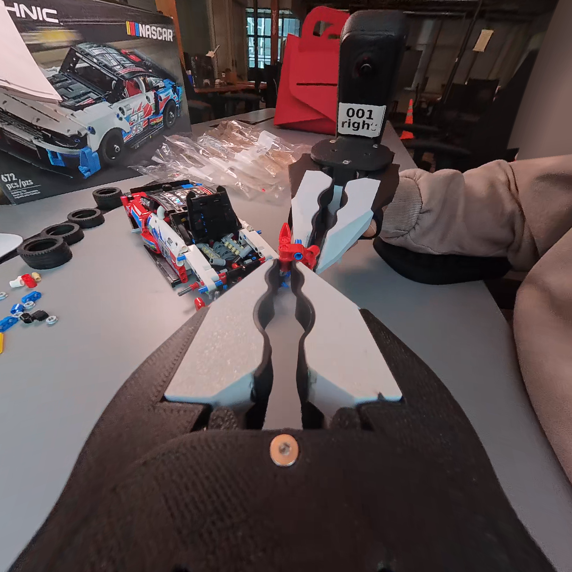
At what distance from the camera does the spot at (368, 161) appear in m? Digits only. 0.207
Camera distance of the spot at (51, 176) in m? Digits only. 0.419
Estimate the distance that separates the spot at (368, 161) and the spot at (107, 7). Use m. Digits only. 0.536
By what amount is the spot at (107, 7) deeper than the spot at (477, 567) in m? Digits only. 0.356
